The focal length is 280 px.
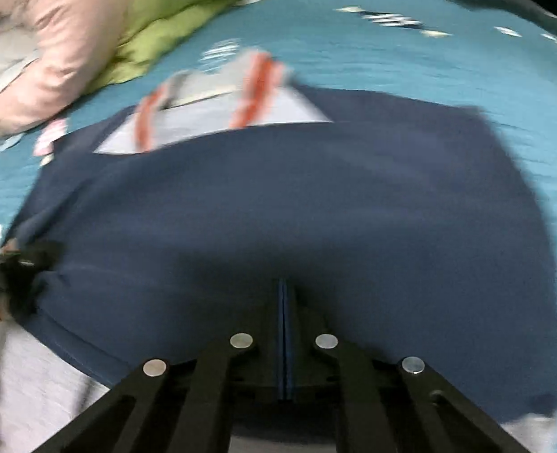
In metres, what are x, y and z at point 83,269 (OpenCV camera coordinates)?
(-0.123, 0.028, 0.140)

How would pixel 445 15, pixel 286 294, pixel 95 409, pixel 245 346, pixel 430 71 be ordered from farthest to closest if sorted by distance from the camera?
pixel 445 15 > pixel 430 71 > pixel 286 294 > pixel 245 346 > pixel 95 409

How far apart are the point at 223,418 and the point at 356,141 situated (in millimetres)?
154

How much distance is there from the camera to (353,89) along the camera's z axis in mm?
201

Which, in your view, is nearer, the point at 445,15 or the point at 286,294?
the point at 286,294

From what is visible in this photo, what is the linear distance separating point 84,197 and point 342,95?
0.210 metres

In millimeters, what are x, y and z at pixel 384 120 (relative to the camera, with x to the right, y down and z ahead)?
(72, -71, 166)

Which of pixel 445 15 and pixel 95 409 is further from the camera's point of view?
pixel 445 15

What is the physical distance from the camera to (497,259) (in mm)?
103

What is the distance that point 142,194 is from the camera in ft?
0.519

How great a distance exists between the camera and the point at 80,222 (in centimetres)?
16.1

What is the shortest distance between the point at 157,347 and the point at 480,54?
0.424 metres

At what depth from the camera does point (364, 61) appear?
0.225 m

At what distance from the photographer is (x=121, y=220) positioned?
6.00 inches

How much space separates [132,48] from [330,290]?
401 mm

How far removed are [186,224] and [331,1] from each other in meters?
0.475

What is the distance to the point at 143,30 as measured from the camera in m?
0.290

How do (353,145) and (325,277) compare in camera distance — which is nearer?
(325,277)

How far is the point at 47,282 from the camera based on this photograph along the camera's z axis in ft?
0.452

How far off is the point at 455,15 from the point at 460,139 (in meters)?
0.400

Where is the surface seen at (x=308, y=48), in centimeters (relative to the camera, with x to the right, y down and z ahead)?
(3.3, -19.4, 25.5)

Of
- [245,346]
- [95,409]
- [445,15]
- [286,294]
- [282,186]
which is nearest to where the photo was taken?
[95,409]

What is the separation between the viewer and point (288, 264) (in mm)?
123
